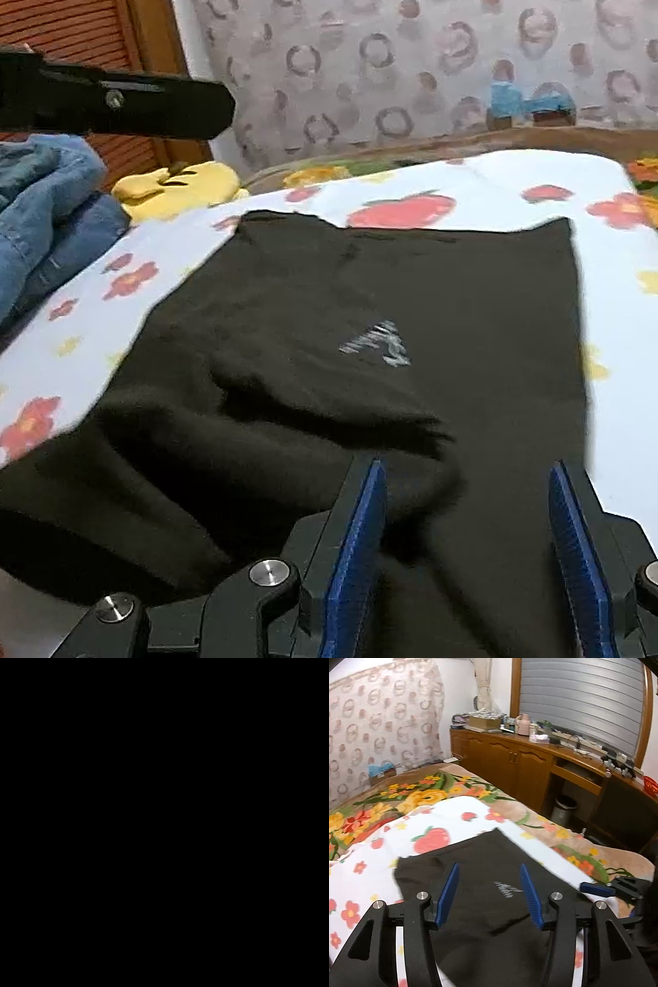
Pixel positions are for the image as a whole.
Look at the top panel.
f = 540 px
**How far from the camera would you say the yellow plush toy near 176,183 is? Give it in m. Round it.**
The depth is 1.27 meters.

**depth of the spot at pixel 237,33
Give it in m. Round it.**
I'd estimate 2.06 meters.

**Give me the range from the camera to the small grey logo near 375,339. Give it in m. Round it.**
Looks like 0.23 meters.

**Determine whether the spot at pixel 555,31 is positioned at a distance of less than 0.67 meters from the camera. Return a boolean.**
false

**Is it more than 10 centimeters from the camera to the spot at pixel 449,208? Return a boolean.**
true

